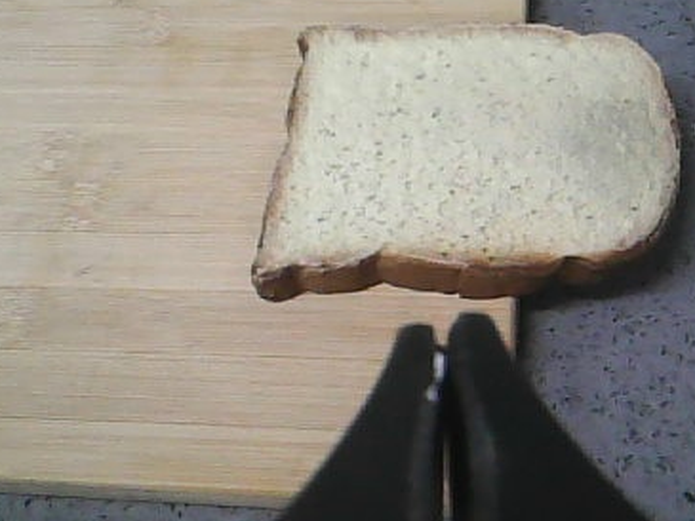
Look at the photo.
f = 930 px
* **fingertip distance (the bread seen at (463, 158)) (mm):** 205
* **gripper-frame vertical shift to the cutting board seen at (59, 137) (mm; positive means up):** -57
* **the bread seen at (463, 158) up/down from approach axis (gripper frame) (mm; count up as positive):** -49
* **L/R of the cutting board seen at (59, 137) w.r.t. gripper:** left
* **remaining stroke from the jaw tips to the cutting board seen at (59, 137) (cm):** 24.0
